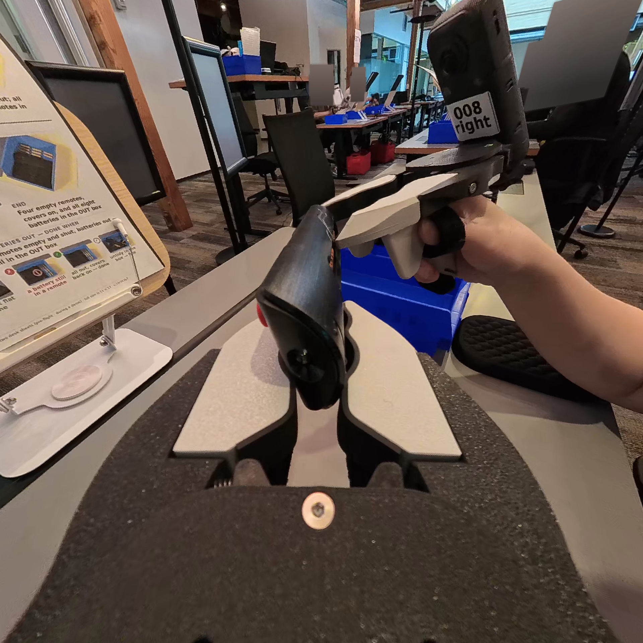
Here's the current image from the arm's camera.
Given the black remote at (x=302, y=296) and the grey table at (x=208, y=298), return the one farther from the camera.
Answer: the grey table
Distance between the point at (x=636, y=260) and the black remote at (x=302, y=296) please
Round it.
Answer: 297 cm
Given the point at (x=120, y=280) and the point at (x=250, y=207), return the one farther from the camera.
Answer: the point at (x=250, y=207)
Determine whether the point at (x=43, y=338) is positioned farther from the camera than the point at (x=618, y=145).
Answer: nope
Could you estimate how far the point at (x=168, y=54) is from the camera? Round it.
Answer: 399 cm
Estimate how far from the lens the point at (x=91, y=353) is. Round it.
Answer: 45 cm
